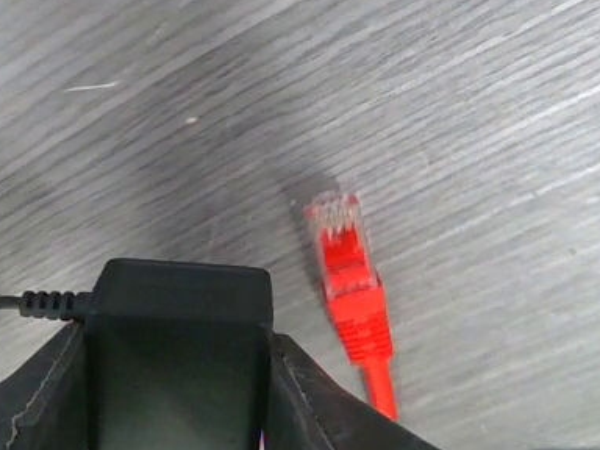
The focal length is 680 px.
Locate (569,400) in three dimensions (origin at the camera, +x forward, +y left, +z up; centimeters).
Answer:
(18.1, -6.7, -4.5)

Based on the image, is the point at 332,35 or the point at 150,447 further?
the point at 332,35

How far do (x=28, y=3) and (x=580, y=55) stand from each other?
12.1cm

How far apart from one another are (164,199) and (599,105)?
99 mm

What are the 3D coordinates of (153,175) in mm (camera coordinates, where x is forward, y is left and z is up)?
(162, 36, 12)

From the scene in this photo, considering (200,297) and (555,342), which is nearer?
(200,297)

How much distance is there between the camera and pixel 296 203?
165 mm

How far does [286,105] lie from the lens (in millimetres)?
158

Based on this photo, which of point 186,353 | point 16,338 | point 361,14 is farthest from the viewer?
point 16,338

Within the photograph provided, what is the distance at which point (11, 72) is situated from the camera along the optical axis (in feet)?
0.507

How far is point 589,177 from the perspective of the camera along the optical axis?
0.164m

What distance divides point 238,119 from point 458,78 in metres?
0.049

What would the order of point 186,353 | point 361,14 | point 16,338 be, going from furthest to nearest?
point 16,338
point 361,14
point 186,353

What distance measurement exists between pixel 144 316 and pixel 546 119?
0.099 m

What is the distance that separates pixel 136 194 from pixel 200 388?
0.060 metres

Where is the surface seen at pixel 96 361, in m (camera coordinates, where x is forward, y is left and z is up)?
(0.121, 0.038, -0.026)

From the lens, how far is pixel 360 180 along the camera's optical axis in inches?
6.43

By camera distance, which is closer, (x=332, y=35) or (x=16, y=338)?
(x=332, y=35)

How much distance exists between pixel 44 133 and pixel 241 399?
8.3cm

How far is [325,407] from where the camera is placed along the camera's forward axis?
0.323 ft

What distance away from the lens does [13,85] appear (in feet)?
0.510

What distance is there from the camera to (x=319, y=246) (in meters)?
0.166

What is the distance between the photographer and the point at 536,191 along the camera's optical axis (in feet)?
0.540
